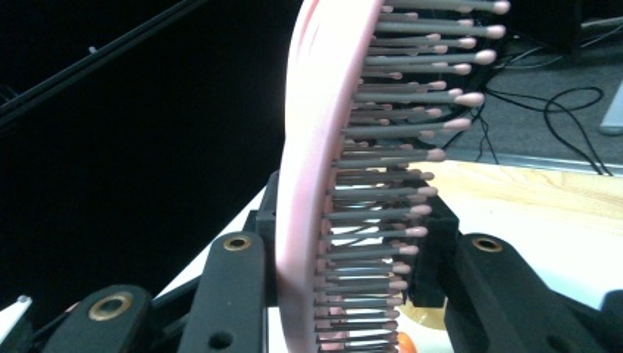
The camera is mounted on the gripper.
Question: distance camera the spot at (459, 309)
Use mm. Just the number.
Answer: 71

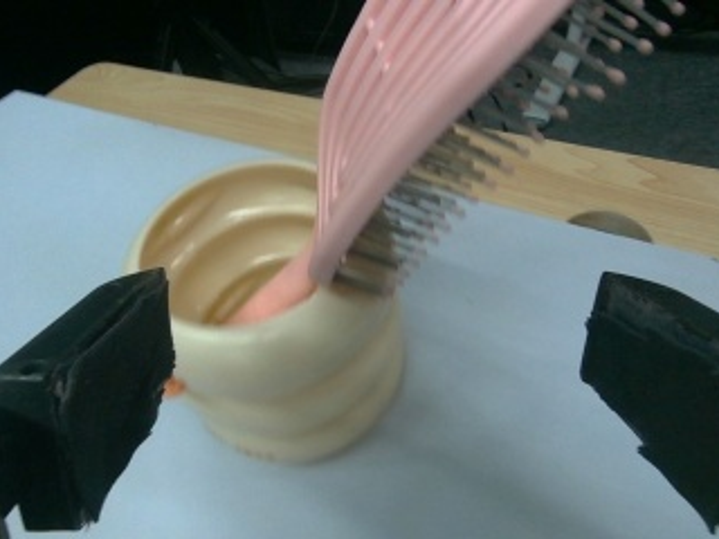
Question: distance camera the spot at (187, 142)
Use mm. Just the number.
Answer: 380

